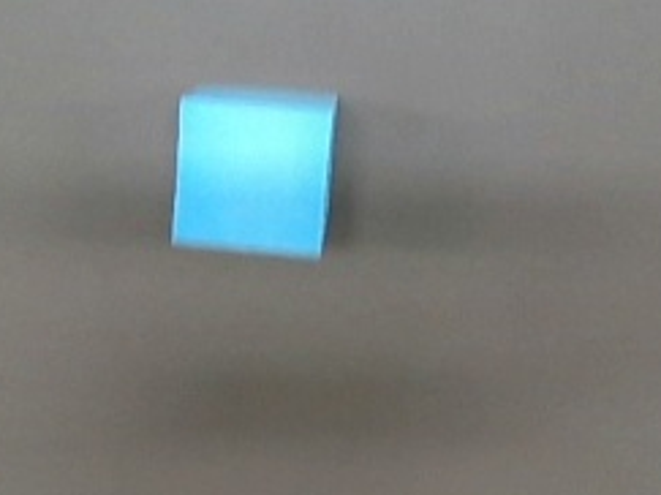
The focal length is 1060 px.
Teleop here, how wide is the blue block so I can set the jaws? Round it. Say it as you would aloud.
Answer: six centimetres
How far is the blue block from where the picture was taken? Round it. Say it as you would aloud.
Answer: forty-three centimetres
